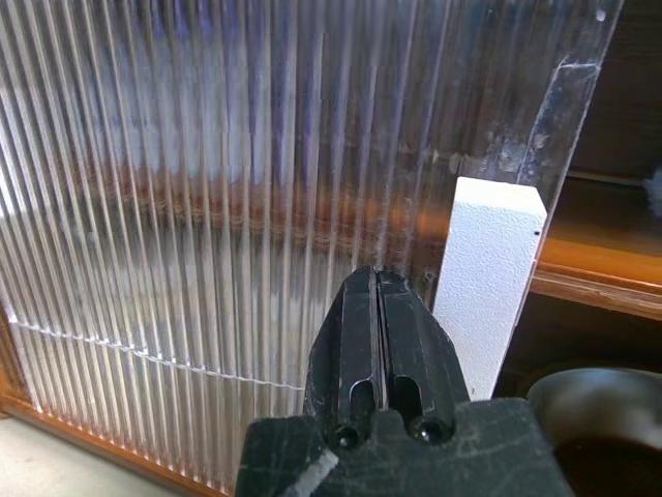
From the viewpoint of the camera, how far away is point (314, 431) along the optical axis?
0.062 m

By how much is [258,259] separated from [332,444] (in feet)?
0.554

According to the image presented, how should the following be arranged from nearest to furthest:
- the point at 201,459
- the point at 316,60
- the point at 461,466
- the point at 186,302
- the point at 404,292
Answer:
the point at 461,466 → the point at 404,292 → the point at 316,60 → the point at 186,302 → the point at 201,459

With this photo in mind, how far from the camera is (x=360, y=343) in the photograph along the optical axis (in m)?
0.078

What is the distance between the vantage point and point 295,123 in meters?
0.179

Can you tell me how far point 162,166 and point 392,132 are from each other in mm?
131

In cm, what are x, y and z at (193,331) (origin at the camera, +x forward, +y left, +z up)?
(27.8, 9.1, -5.7)

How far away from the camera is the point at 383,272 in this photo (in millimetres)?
107

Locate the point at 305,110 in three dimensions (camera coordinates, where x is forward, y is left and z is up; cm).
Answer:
(17.4, 0.9, 6.0)

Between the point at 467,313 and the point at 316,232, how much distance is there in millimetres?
102

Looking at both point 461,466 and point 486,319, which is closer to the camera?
point 461,466

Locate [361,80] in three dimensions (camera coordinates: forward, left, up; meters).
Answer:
(0.161, -0.014, 0.067)

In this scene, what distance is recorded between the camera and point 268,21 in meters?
0.172

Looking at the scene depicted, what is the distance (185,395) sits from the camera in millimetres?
317

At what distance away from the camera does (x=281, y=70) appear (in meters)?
0.172

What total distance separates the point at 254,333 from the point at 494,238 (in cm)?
18.6

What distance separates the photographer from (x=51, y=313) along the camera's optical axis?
0.345 m

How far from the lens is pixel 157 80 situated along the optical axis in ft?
0.642

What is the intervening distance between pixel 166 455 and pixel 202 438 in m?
0.076

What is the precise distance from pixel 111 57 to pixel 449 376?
0.720 ft

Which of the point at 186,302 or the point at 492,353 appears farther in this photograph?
the point at 186,302

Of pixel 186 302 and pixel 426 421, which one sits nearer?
pixel 426 421

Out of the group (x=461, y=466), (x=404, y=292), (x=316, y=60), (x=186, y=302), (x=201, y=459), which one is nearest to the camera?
(x=461, y=466)
